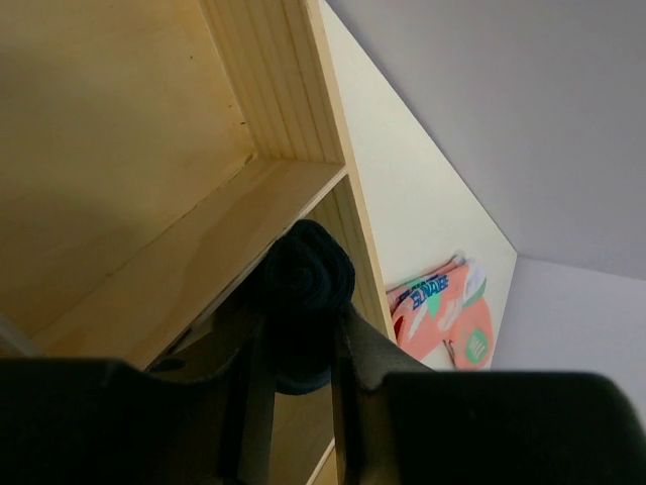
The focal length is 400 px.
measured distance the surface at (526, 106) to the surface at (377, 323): 16.5 centimeters
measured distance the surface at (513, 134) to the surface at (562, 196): 14.7 centimeters
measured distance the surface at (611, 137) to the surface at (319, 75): 22.5 centimeters
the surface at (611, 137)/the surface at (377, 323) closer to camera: the surface at (377, 323)
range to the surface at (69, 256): 11.7 centimeters
